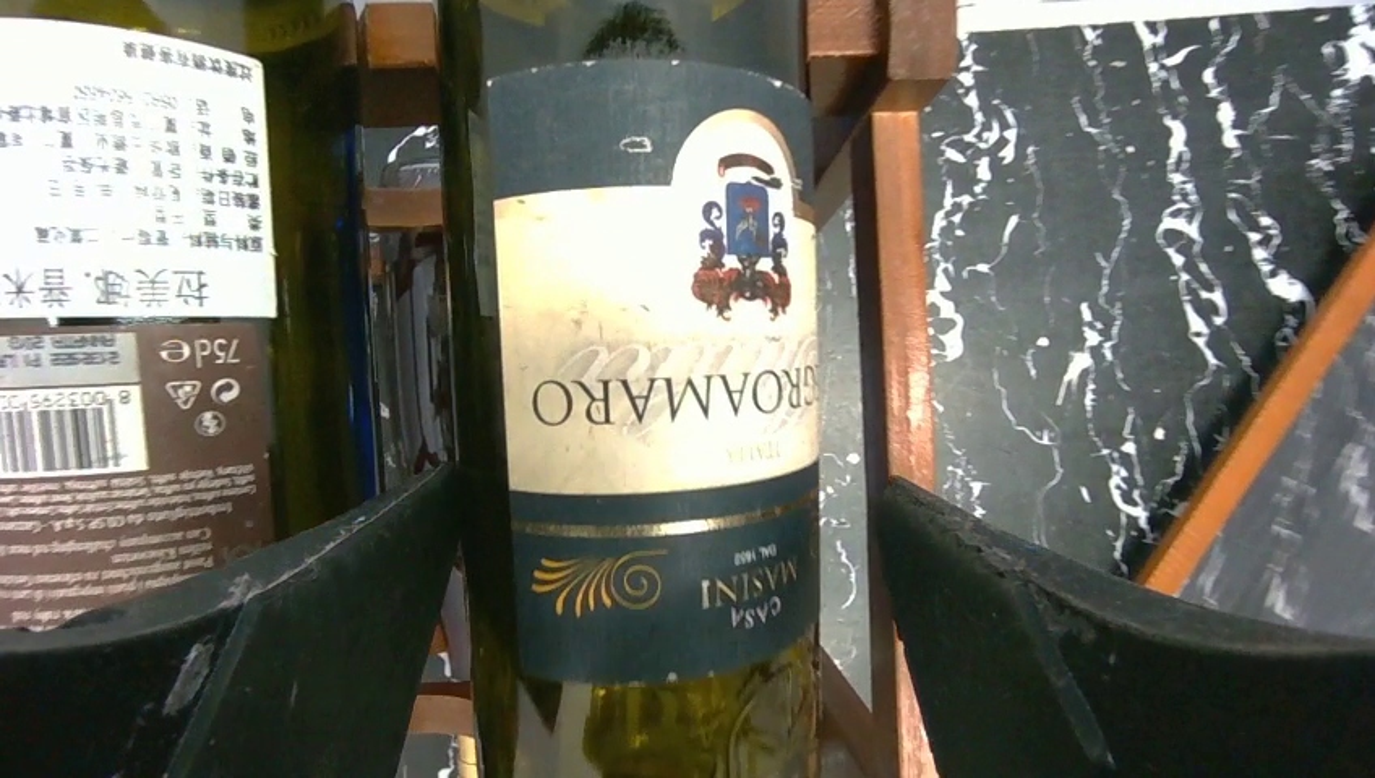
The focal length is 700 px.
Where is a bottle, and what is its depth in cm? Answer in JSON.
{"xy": [638, 357], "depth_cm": 11.1}
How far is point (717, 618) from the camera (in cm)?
11.8
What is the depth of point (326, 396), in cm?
13.8
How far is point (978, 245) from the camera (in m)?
0.425
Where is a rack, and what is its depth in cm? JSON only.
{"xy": [881, 41], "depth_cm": 15.8}
